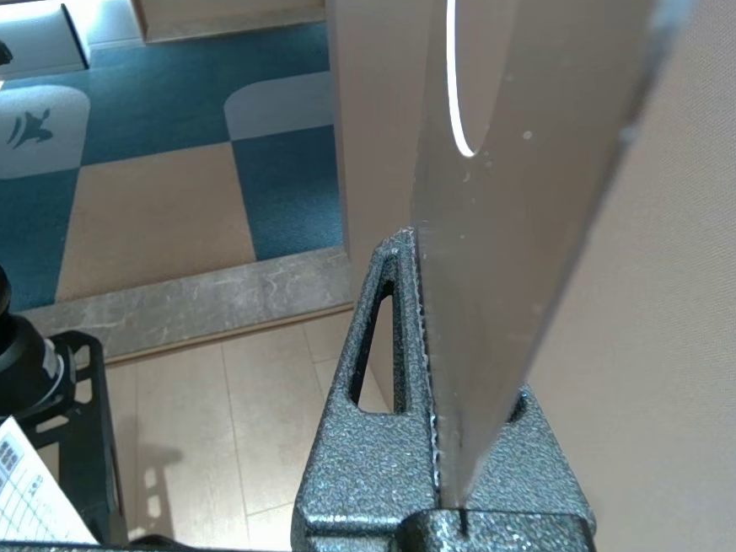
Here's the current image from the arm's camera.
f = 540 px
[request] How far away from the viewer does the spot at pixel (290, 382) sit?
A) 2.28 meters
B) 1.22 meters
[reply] B)
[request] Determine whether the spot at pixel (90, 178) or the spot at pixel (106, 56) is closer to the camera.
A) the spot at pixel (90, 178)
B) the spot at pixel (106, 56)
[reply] A)
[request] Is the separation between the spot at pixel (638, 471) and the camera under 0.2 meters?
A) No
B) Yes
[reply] A)
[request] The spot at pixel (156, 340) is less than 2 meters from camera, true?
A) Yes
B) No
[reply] A)
